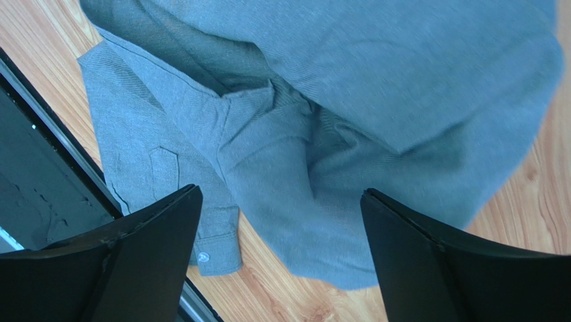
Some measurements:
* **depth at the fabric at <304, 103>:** 19.8 cm
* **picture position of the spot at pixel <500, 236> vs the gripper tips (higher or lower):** lower
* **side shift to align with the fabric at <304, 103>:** 1.6 cm to the right
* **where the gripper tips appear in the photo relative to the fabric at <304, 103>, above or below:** below
